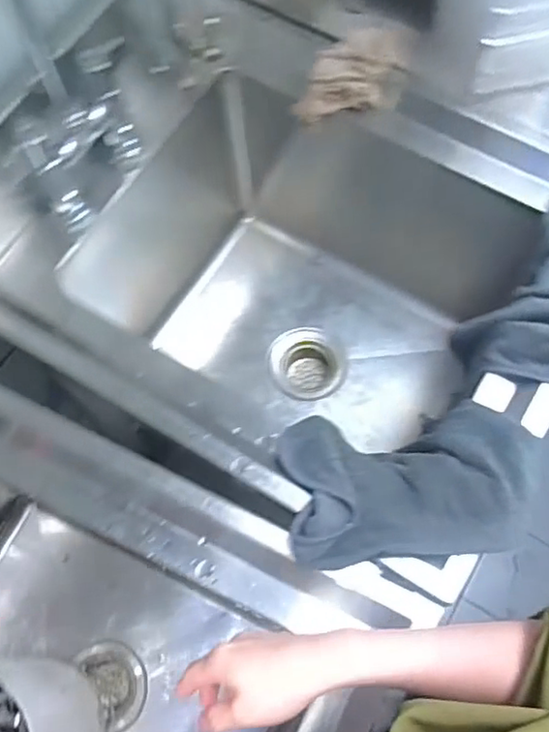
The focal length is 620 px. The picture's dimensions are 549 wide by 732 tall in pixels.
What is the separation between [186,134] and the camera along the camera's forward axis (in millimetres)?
792

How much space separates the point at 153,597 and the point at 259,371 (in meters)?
0.36

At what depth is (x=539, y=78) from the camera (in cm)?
74.7

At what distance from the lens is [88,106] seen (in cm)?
66.3

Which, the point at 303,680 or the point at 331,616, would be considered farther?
the point at 331,616

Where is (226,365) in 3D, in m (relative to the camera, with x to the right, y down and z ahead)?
(-0.073, 0.002, 0.950)

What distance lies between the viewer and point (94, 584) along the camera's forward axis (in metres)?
0.82

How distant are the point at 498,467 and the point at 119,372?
37.9cm

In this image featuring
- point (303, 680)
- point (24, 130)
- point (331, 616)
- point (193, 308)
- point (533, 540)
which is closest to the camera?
point (303, 680)

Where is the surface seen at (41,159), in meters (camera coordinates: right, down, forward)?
(-0.225, -0.196, 0.629)

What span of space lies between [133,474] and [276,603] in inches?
6.96

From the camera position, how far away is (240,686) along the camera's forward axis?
0.37 metres

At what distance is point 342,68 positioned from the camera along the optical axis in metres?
0.74

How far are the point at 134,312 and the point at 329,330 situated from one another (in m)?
0.30

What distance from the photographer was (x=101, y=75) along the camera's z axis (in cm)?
66.2

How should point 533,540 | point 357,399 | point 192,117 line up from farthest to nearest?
point 533,540 > point 357,399 > point 192,117

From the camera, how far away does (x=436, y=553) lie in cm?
53.0

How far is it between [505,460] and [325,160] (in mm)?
622

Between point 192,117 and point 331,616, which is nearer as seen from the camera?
point 331,616

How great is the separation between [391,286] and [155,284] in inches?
14.08

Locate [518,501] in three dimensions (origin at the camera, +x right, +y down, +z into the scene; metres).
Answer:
(0.217, 0.121, 0.534)

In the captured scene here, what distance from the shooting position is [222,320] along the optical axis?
991 millimetres

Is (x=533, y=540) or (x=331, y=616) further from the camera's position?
(x=533, y=540)
